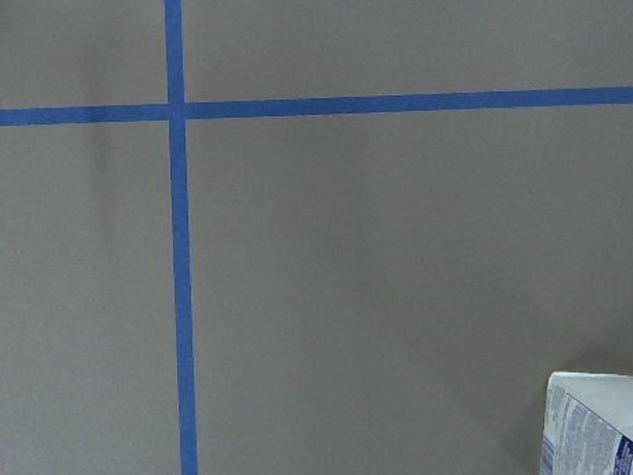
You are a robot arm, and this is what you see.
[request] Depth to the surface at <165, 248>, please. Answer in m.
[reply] Somewhere near 0.389m.
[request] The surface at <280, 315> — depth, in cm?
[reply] The depth is 39.1cm.
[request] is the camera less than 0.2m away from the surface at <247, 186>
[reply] No.
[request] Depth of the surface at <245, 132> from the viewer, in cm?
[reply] That's 38.6cm.
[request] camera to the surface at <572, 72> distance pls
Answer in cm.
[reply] Approximately 38.5cm.
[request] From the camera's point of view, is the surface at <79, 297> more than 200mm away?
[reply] Yes.
